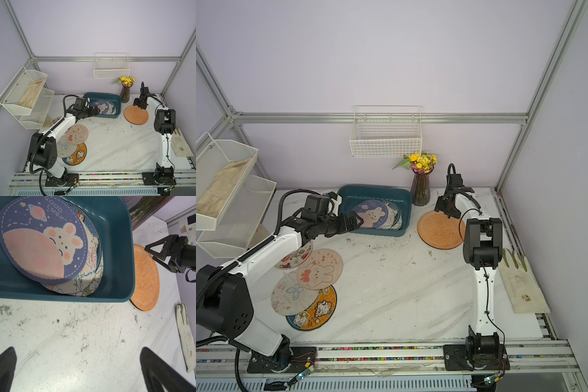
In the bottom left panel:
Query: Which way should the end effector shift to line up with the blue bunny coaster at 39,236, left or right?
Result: left
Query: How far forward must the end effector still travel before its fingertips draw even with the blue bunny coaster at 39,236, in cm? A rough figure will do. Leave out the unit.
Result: 18
